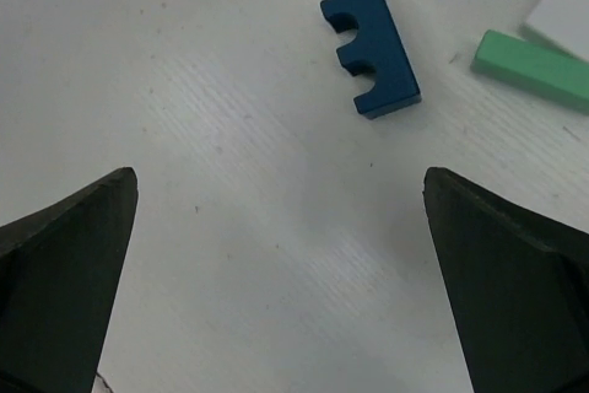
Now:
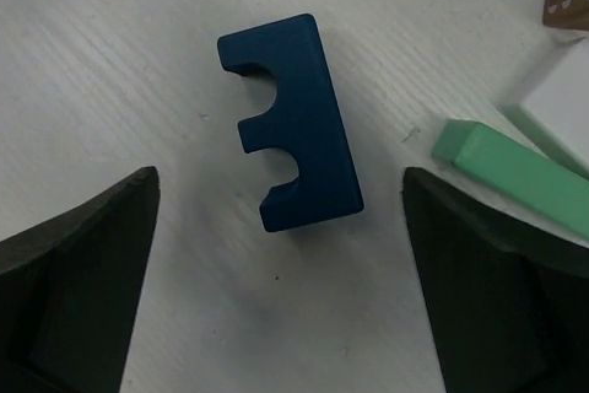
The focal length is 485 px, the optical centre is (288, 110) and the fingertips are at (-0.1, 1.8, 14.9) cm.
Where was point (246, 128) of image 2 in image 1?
[341, 51]
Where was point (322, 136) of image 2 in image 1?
[389, 50]
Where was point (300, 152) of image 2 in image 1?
[376, 61]
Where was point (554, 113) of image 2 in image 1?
[551, 26]
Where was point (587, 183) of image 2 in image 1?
[572, 61]
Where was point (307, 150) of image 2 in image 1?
[380, 60]
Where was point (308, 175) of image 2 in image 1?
[382, 74]
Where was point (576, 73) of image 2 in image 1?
out of view
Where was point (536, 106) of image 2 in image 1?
[536, 22]
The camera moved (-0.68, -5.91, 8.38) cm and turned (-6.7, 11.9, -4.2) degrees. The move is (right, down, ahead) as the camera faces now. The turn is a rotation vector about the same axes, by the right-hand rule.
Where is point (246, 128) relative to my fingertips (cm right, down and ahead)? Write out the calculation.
Same point in image 1: (341, 51)
Lens distortion: small
With the camera's turn undone = (341, 51) rotated by (6.7, -11.9, 4.2) degrees = (246, -7)
Disparity in y = -7 − 128 = -135 px
Pixels from centre = -7 − 110 = -117 px
Depth = (focal length × move down − pixels from centre × move ahead) ÷ disparity = (485 × (-5.91) − (-117) × 8.38) ÷ (-135) = (-2866.35 − (-980.46)) ÷ (-135) = -1885.89 ÷ (-135) = 14.0 cm
Right of the camera = (x − centre x) × depth ÷ focal length = (246 − 288) × 14.0 ÷ 485 = -1.2 cm
Down from the camera = (y − centre y) × depth ÷ focal length = (128 − 110) × 14.0 ÷ 485 = 0.5 cm
Offset = (right, down, depth) − fingertips = (-1.2, 0.5, 14.0) − (-0.1, 1.8, 14.9) = (-1.1, -1.3, -0.9) cm
Between the fingers? maybe
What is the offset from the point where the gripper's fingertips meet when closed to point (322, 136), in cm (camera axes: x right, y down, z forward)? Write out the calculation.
Same point in image 1: (389, 50)
Lens distortion: small
With the camera's turn undone = (389, 50) rotated by (6.7, -11.9, 4.2) degrees = (294, -3)
Disparity in y = -3 − 136 = -139 px
Pixels from centre = -3 − 110 = -113 px
Depth = (focal length × move down − pixels from centre × move ahead) ÷ disparity = (485 × (-5.91) − (-113) × 8.38) ÷ (-139) = (-2866.35 − (-946.94)) ÷ (-139) = -1919.41 ÷ (-139) = 13.8 cm
Right of the camera = (x − centre x) × depth ÷ focal length = (322 − 288) × 13.8 ÷ 485 = 1.0 cm
Down from the camera = (y − centre y) × depth ÷ focal length = (136 − 110) × 13.8 ÷ 485 = 0.7 cm
Offset = (right, down, depth) − fingertips = (1.0, 0.7, 13.8) − (-0.1, 1.8, 14.9) = (1.1, -1.1, -1.1) cm
Between the fingers? maybe
